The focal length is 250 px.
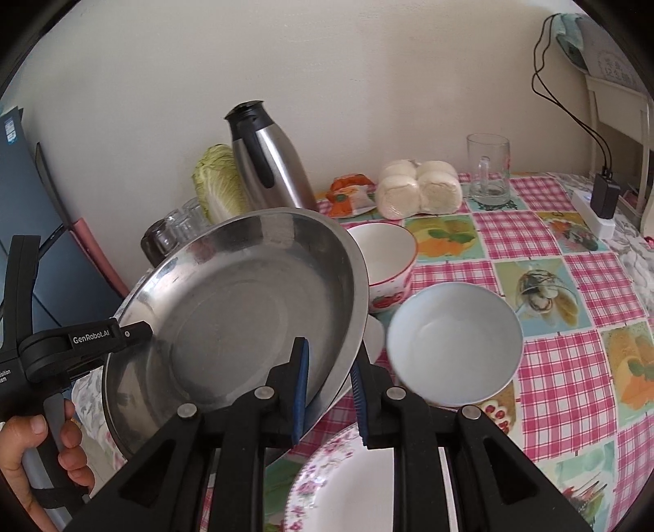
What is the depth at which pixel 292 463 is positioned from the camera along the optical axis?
7.23 inches

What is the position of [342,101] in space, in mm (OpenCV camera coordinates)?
(37, -403, 456)

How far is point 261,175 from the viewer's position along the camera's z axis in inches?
14.77

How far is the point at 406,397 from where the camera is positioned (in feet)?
0.243

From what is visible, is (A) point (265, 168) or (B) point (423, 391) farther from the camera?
(A) point (265, 168)

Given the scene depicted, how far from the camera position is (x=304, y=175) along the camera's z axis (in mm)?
472

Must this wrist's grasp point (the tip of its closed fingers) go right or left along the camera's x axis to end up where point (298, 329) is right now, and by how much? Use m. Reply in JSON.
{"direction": "left", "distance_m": 0.019}

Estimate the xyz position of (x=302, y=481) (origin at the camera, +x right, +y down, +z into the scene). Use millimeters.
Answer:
(-18, 155, 148)

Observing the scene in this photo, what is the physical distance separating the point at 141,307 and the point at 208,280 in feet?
0.262

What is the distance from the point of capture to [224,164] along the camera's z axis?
1.512 feet

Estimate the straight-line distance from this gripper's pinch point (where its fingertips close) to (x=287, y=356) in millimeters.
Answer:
35

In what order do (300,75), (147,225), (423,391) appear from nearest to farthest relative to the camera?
(423,391) → (300,75) → (147,225)

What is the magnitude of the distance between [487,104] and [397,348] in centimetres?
57.0

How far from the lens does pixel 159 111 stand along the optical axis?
507 mm

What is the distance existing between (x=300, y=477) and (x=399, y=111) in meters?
0.631

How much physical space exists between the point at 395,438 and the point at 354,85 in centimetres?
59.8

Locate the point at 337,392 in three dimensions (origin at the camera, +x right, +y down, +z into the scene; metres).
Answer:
(0.005, 0.047, 0.098)

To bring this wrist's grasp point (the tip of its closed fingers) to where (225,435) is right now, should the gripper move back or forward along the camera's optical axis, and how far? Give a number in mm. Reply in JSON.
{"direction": "back", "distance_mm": 73}

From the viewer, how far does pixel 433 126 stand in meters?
0.449

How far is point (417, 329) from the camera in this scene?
213 mm

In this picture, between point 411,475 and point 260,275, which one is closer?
point 411,475

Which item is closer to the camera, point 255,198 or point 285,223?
point 285,223

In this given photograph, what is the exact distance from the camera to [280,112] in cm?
49.5

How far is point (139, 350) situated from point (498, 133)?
741 mm

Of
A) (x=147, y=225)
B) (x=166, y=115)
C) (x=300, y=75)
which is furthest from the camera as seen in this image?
(x=147, y=225)

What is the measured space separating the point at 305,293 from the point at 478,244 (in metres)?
0.264

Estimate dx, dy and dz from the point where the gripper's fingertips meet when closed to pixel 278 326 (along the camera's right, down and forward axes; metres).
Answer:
(-0.034, -0.005, 0.040)
